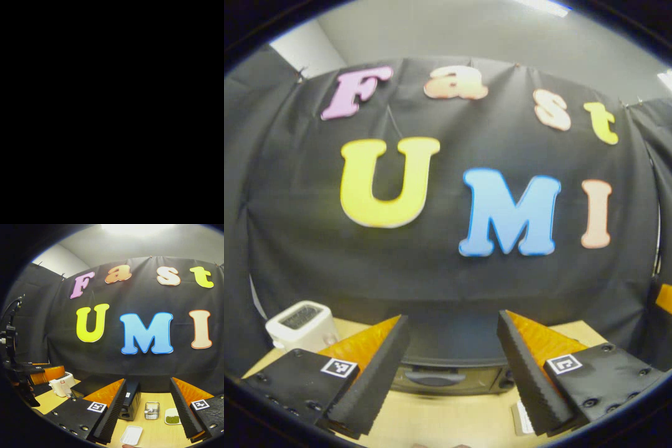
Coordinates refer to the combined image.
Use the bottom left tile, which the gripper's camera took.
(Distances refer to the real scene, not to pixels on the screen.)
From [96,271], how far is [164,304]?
2.360ft

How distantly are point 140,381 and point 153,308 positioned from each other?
542mm

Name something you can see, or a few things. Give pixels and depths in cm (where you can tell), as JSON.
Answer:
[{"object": "wooden table", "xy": [160, 432]}, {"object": "wire basket", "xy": [151, 409]}, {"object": "oven", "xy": [129, 400], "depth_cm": 32.7}, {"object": "bottle", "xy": [63, 386]}, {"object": "white tray", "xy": [131, 435]}]

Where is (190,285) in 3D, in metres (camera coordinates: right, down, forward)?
(0.482, -0.411, 0.432)

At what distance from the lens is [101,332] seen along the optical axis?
0.677 metres

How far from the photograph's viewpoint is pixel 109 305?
66.3 centimetres

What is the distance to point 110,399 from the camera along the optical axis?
0.088 m

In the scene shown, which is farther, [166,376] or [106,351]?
[106,351]

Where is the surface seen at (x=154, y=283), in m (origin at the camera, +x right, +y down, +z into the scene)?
(0.252, -0.405, 0.536)

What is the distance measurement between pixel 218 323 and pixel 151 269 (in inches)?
25.47

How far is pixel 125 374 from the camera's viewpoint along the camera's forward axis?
62.0 cm

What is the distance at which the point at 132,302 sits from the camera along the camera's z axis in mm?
595

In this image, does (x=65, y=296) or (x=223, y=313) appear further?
(x=65, y=296)

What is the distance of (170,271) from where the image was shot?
0.489 metres

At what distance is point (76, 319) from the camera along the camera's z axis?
0.778 metres

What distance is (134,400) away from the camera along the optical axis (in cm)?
36.3

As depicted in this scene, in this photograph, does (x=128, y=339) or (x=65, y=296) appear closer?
(x=128, y=339)

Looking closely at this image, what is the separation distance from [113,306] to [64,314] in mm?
469
